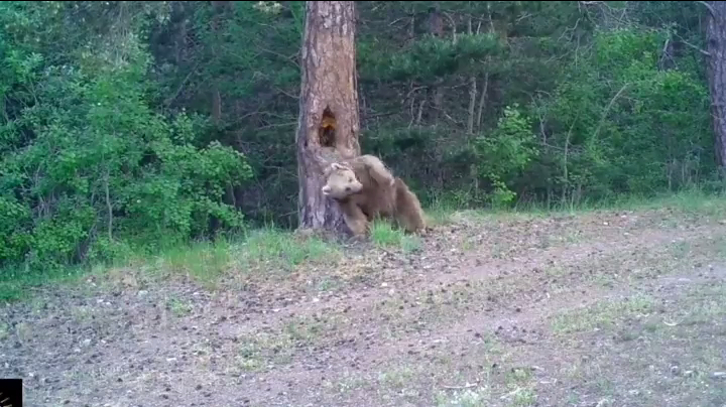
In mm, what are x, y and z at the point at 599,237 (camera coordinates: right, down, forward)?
(2497, 357, 10898)

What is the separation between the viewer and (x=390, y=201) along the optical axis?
37.5ft

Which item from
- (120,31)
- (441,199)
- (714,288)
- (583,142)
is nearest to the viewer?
(714,288)

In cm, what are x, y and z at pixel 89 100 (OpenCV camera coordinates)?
(-364, -137, 1371)

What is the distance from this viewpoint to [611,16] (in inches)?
720

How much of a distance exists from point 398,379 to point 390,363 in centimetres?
45

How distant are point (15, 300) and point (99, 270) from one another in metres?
0.99

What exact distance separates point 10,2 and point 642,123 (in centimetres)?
1135

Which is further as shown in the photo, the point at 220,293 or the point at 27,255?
the point at 27,255

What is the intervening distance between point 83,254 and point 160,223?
1.14 metres

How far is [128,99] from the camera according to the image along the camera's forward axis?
45.9 ft

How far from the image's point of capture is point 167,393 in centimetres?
725

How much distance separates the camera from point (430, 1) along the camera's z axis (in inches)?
429

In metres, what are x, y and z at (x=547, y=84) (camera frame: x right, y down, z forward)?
(3.35, -2.18, 18.80)

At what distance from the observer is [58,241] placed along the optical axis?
43.8 ft

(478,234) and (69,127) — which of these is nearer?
(478,234)

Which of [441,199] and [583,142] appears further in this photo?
[583,142]

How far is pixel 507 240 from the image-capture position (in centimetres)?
1091

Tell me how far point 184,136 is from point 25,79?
8.53 ft

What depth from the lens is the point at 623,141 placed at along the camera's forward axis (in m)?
19.4

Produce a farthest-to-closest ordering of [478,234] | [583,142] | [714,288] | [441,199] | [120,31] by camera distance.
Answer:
[583,142] → [441,199] → [120,31] → [478,234] → [714,288]

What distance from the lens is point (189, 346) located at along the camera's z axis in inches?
326

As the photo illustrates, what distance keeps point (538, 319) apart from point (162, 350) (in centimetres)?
300
